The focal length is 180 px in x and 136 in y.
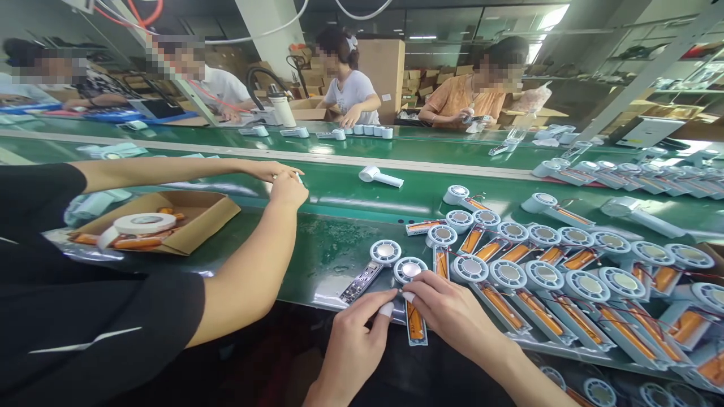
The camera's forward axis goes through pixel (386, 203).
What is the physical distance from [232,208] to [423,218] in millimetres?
512

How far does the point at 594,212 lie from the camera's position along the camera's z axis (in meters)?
0.543

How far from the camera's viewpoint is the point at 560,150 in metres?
0.930

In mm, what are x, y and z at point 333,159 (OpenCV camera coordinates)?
(-228, -250, 772)

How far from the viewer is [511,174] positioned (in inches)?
26.65

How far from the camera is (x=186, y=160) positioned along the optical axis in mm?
473

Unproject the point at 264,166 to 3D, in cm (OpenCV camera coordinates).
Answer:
(-35.9, -14.2, 52.6)

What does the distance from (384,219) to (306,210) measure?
226 mm

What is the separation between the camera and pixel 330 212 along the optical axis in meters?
0.500

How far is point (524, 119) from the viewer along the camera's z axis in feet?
3.045

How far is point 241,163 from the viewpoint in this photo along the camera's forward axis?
51.0cm

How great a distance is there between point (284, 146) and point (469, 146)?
1266mm

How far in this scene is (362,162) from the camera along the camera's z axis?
71.7 cm

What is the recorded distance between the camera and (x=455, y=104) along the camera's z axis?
101.7 cm

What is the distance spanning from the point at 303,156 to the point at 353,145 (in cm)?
40.9

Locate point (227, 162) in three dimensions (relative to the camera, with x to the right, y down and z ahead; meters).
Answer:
(-0.442, -0.150, 0.497)
